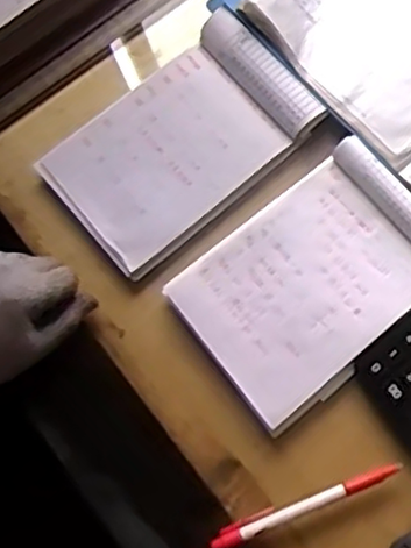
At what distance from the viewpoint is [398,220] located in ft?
1.873

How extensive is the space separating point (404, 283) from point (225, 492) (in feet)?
0.674

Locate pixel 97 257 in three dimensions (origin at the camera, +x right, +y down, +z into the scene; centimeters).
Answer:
(-8.9, -1.7, 62.6)

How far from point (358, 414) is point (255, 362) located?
0.086 meters

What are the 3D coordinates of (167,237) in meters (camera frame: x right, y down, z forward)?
(-0.031, -0.032, 0.604)

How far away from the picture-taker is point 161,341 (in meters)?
0.609

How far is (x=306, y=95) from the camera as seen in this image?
0.597 m

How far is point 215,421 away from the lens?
22.92 inches

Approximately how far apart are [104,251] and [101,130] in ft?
0.354

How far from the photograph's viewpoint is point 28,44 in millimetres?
697

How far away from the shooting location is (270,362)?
0.566 m

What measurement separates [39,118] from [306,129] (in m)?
0.255

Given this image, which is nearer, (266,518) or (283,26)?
(266,518)

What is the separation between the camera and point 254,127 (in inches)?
24.20

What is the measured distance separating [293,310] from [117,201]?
177mm

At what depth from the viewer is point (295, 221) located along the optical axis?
0.588 metres

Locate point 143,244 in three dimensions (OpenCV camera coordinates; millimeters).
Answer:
(-50, -26, 606)

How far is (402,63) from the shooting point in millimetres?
593

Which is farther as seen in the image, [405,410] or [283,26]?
[283,26]

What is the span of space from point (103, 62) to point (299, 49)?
194 mm
